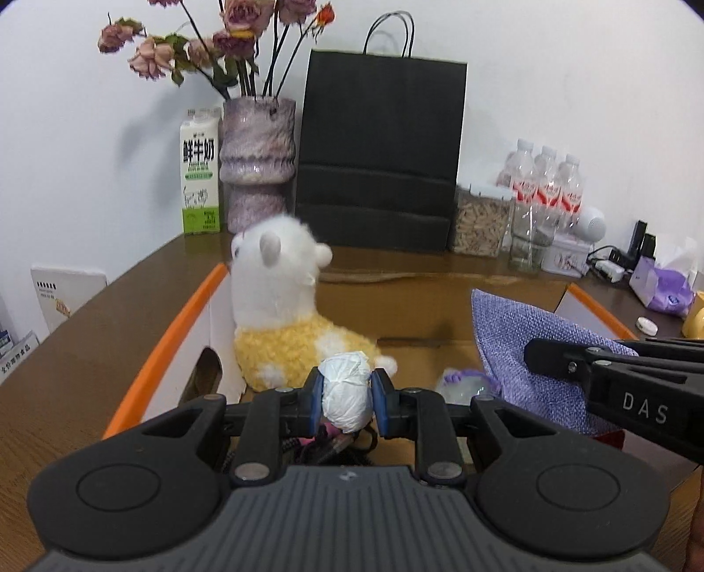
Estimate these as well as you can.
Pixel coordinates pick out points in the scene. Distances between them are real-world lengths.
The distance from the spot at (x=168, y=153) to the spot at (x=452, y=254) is 61 cm.
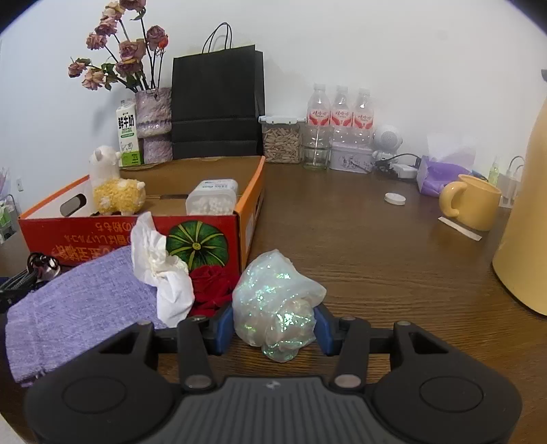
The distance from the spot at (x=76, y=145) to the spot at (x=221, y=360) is 118 cm.
